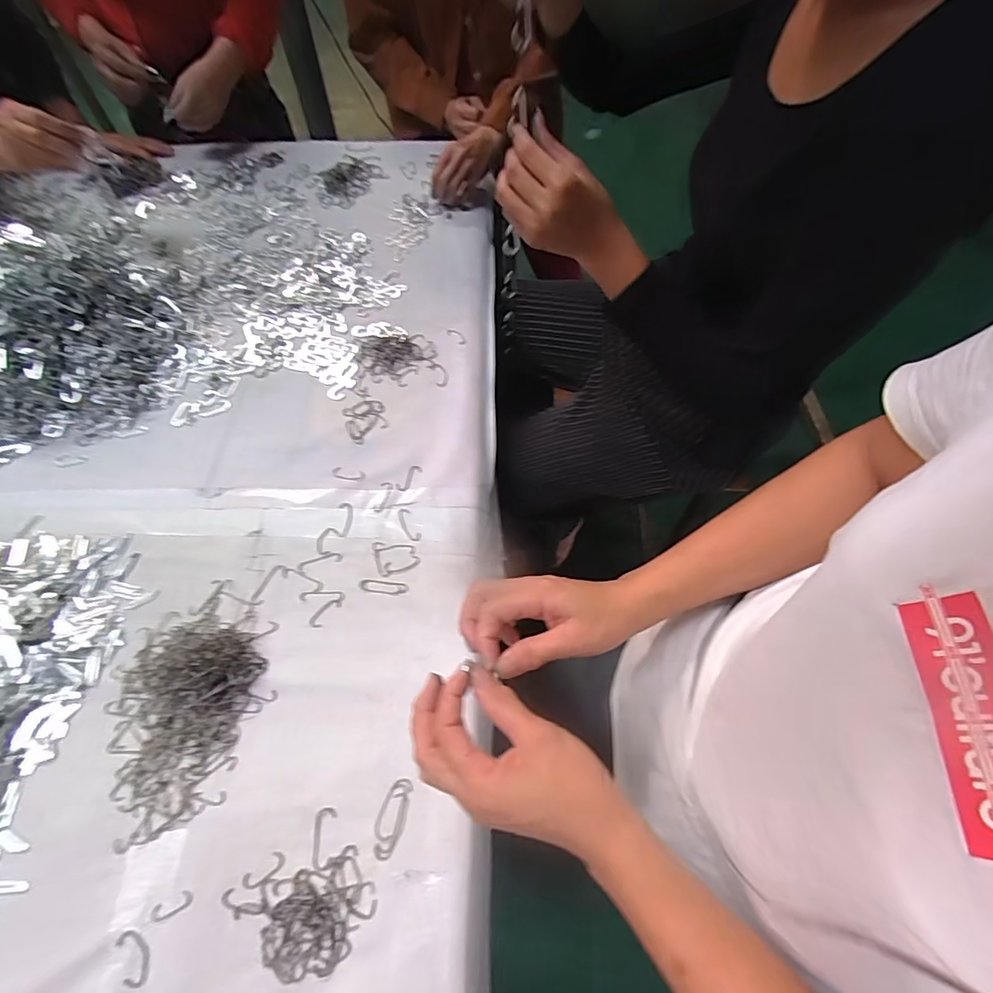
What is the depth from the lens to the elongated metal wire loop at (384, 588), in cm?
51.8
